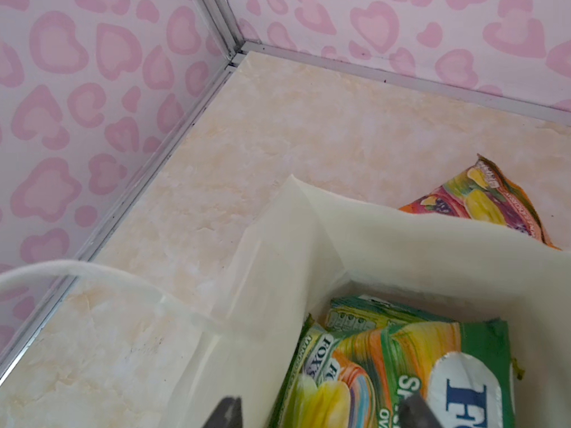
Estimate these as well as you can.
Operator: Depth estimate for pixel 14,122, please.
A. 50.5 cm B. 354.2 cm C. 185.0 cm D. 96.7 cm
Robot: A
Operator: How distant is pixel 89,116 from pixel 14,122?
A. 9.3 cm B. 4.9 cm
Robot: A
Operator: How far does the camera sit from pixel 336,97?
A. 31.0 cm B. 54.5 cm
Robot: B
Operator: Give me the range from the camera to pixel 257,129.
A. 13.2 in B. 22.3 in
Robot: B
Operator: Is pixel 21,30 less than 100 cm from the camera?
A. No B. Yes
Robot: B
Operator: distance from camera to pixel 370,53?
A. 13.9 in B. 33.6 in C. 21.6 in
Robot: C
